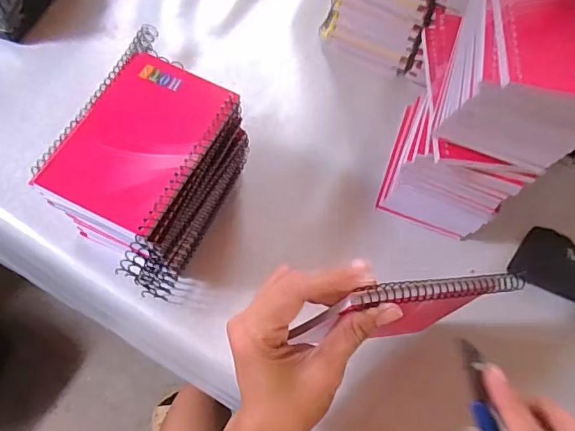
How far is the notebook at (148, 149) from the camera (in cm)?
32.1
